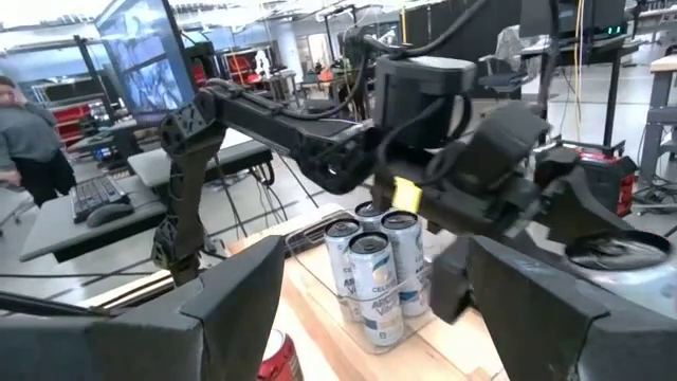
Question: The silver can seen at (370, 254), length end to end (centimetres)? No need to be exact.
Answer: 16 cm

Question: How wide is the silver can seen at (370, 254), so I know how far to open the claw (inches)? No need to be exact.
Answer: 2 in

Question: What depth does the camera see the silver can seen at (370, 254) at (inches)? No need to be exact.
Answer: 17 in

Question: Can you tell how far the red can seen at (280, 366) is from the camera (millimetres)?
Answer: 356 mm

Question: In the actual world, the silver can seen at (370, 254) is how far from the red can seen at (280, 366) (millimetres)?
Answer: 162 mm

